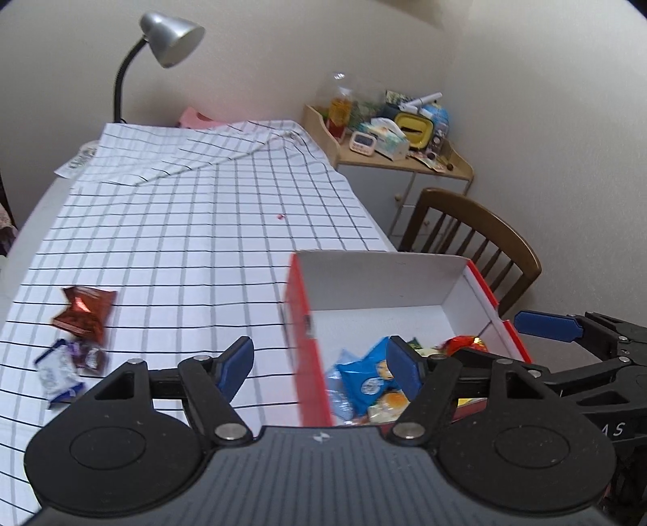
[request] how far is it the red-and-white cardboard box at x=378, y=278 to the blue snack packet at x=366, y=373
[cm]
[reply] 14.8 cm
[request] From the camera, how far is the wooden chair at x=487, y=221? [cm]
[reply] 82.5 cm
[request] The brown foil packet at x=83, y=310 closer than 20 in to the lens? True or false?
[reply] true
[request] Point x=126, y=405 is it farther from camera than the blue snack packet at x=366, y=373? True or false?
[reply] false
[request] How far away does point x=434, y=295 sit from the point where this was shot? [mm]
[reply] 483 mm
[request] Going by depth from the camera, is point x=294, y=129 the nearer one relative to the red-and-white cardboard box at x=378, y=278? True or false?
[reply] false
